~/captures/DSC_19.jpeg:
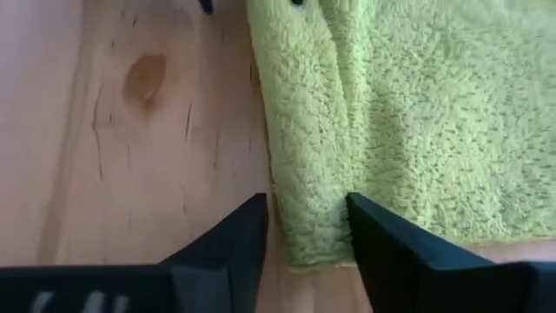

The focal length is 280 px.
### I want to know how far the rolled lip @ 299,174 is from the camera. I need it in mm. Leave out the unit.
101

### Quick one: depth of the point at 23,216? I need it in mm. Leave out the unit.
107

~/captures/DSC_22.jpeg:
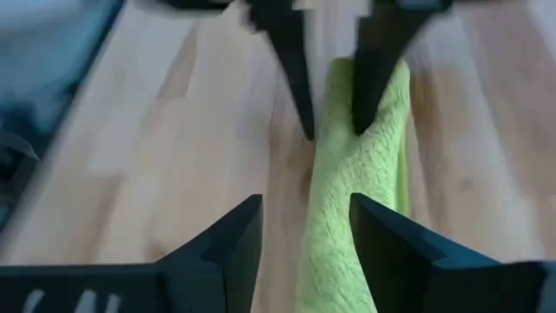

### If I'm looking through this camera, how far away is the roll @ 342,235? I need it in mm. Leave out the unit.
148

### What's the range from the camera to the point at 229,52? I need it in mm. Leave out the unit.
260

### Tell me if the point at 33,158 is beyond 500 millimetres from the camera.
no

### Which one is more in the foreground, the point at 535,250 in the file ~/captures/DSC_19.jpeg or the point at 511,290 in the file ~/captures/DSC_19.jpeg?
point at 511,290 in the file ~/captures/DSC_19.jpeg

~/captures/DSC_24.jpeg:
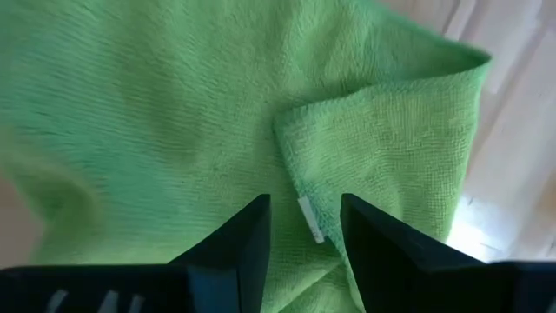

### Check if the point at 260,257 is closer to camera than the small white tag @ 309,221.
yes

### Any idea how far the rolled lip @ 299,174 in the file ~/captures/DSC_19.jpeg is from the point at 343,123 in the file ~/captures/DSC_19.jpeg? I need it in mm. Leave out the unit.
29

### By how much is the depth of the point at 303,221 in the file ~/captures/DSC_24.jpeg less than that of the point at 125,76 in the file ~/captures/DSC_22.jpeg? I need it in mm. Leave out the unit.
148

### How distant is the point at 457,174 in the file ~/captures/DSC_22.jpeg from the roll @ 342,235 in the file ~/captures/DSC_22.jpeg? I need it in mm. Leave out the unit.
90

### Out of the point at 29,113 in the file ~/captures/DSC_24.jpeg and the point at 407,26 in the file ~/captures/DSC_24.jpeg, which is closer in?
point at 29,113 in the file ~/captures/DSC_24.jpeg

